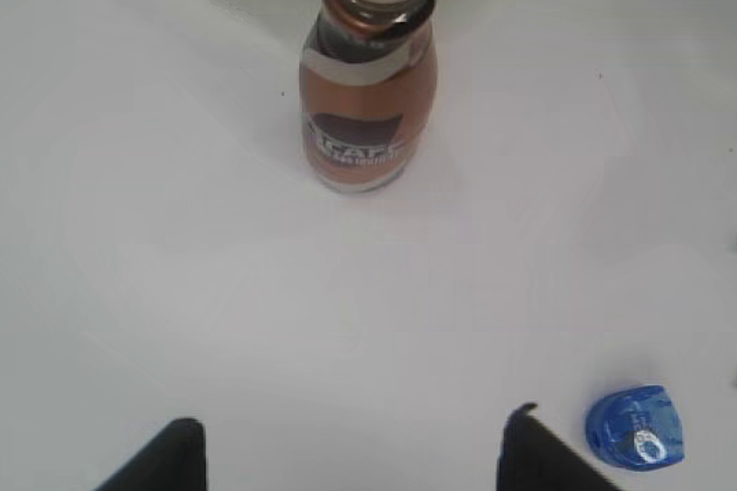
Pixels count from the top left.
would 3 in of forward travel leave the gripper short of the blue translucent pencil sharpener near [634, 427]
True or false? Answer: True
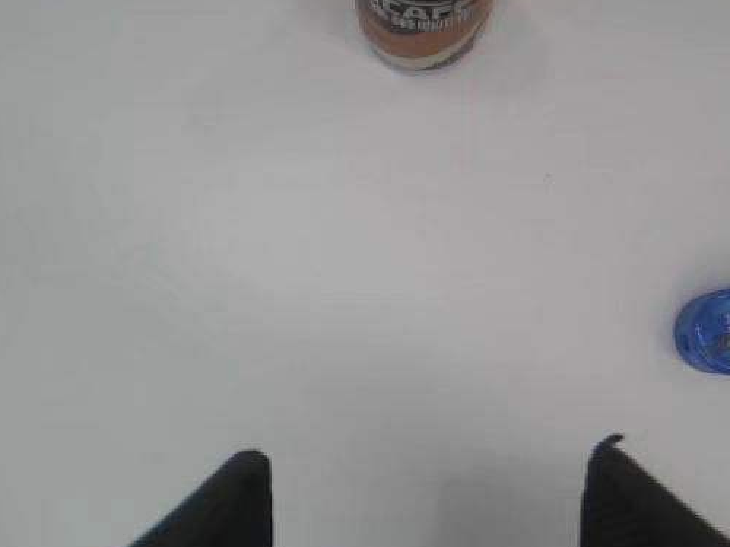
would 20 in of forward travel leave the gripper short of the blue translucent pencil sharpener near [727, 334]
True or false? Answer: False
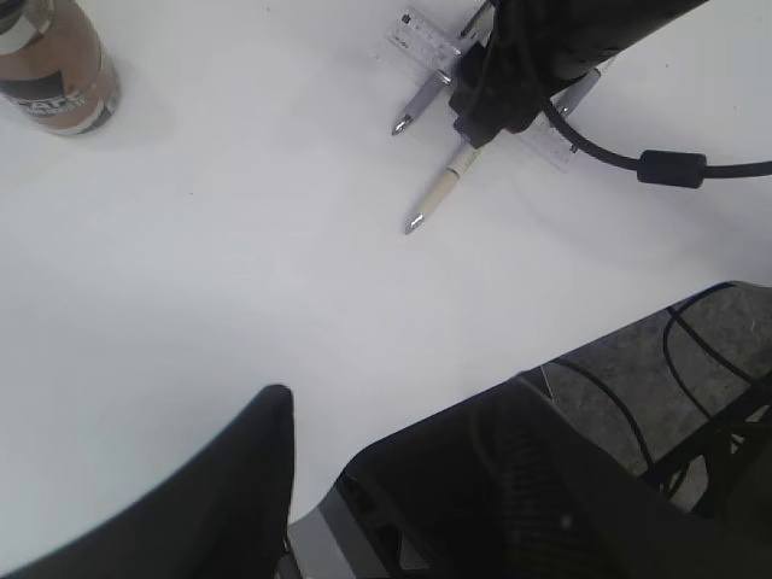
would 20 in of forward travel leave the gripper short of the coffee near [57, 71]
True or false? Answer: False
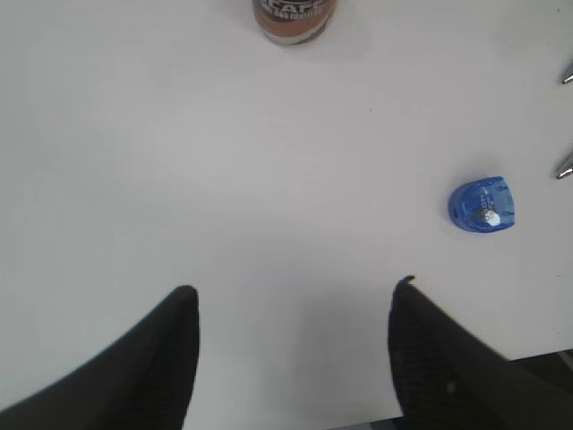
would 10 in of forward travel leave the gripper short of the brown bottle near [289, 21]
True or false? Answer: False
